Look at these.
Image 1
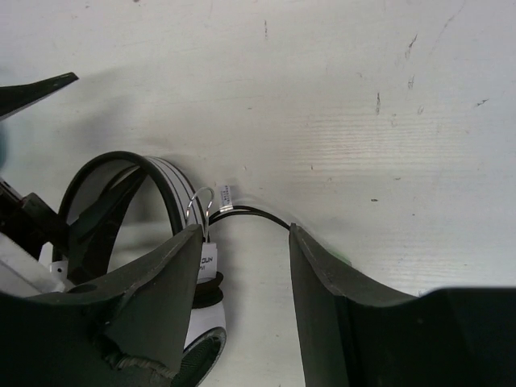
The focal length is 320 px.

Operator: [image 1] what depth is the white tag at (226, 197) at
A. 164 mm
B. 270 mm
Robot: B
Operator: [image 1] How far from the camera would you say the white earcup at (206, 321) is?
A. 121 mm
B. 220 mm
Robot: B
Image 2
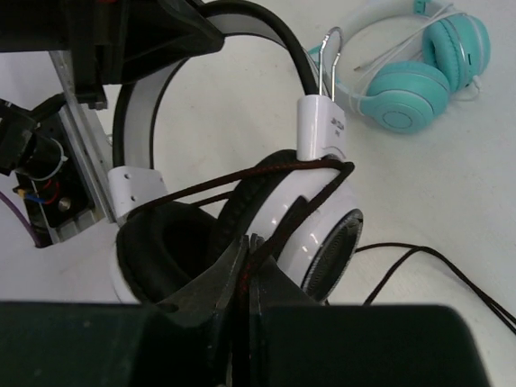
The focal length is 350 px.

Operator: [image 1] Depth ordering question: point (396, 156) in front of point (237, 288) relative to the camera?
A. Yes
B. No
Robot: A
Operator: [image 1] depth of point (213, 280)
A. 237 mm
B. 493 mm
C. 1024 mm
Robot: A
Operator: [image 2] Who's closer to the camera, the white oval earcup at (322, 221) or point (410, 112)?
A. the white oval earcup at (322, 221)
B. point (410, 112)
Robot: A
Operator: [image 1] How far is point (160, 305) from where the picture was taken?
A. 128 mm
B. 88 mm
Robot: B
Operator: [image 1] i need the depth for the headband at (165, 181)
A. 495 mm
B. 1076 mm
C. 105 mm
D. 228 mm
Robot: D
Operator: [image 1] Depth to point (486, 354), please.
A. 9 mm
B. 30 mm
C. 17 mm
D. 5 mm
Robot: B
